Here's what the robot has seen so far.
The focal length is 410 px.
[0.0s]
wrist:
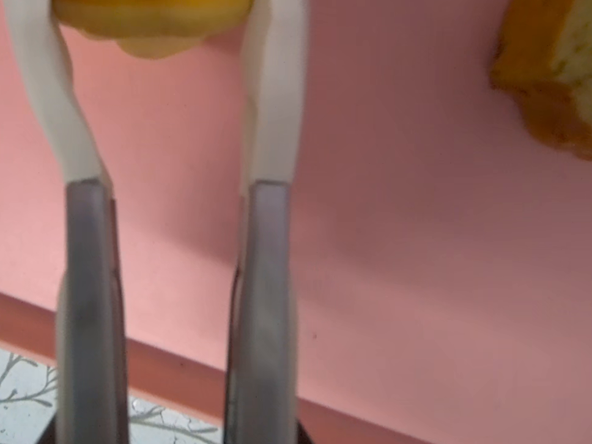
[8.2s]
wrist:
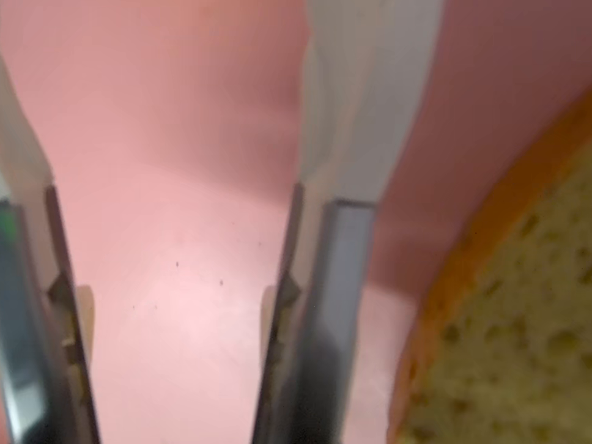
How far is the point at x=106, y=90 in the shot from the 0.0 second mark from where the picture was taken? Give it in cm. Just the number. 11.3
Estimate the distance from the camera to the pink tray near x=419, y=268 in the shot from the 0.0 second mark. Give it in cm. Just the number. 14.6
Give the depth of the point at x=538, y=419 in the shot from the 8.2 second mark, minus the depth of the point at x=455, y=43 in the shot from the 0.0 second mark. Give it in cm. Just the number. -3.0
